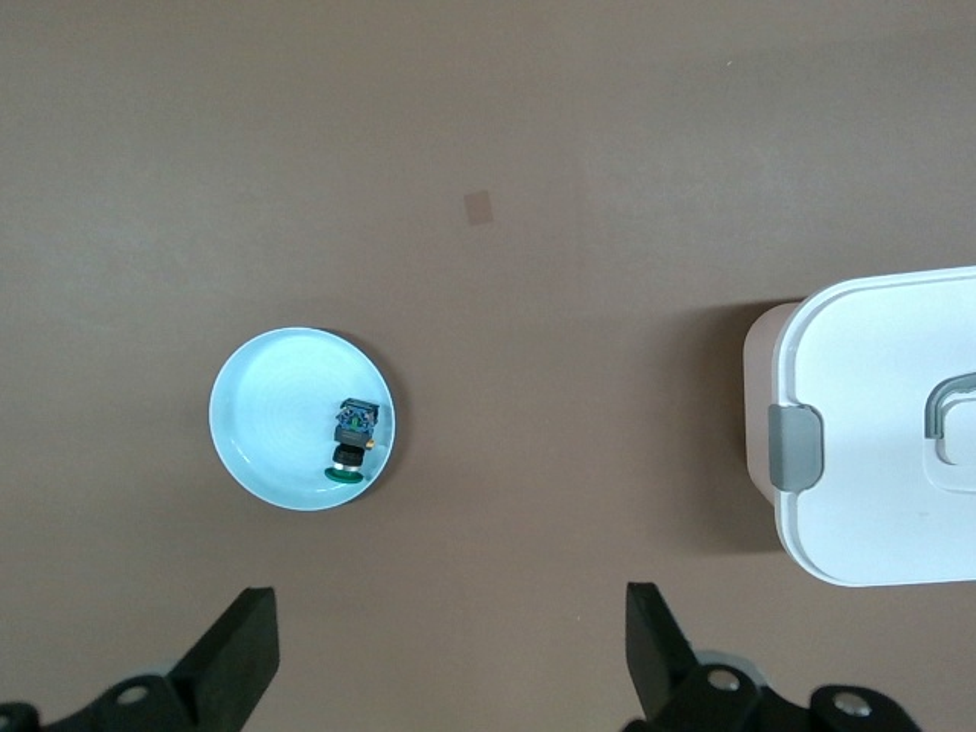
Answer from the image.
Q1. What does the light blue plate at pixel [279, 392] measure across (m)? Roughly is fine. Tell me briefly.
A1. Around 0.18 meters across.

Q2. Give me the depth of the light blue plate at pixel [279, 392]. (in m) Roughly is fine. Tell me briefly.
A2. Maybe 0.59 meters.

